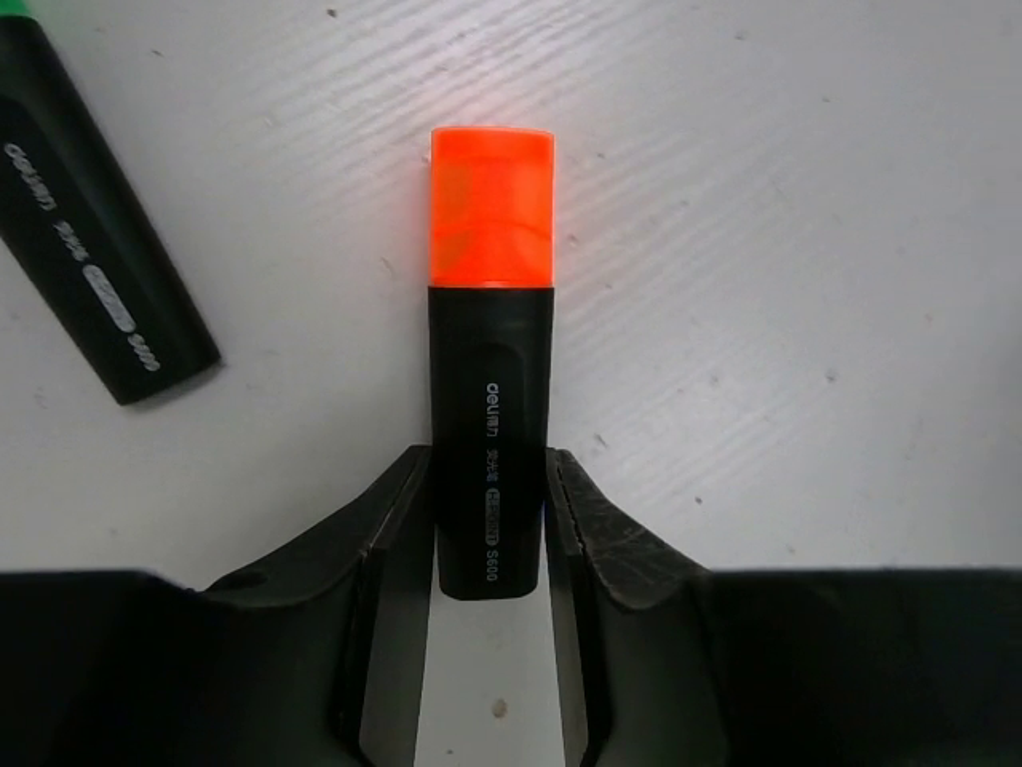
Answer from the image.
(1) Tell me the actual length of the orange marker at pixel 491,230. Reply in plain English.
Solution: 102 mm end to end.
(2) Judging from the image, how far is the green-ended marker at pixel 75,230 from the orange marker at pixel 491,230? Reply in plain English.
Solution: That's roughly 81 mm.
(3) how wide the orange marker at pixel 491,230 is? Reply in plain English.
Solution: Close to 26 mm.
